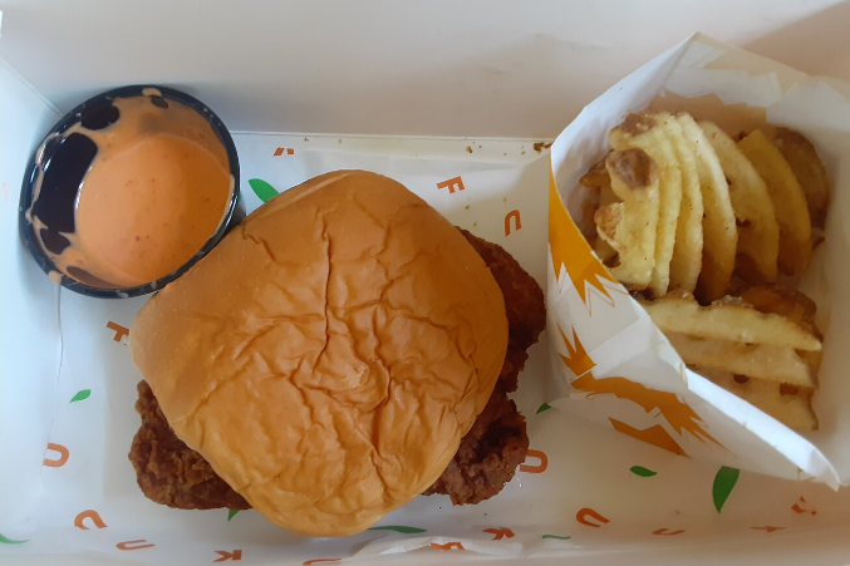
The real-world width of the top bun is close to 8.7 cm.
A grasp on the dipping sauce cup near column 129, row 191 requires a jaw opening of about 6.5 cm.
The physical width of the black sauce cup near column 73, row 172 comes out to 6.2 cm.
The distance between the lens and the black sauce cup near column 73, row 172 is 23.1 cm.
